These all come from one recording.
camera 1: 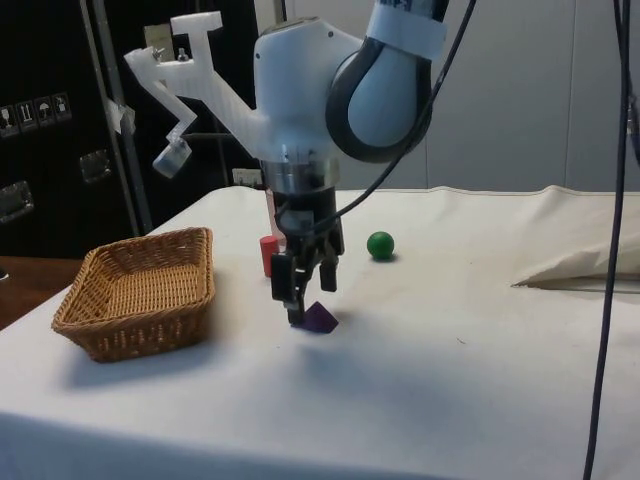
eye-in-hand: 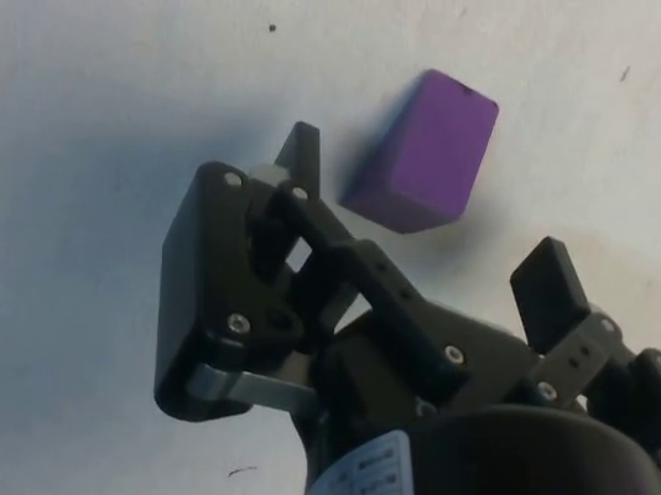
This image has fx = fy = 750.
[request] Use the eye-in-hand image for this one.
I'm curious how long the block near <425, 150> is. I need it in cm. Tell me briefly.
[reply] Roughly 5.7cm.
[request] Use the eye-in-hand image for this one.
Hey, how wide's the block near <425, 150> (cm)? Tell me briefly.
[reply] The block near <425, 150>: about 3.7cm.
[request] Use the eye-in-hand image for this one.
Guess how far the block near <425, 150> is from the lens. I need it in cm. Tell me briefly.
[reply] Roughly 23.8cm from the viewpoint.
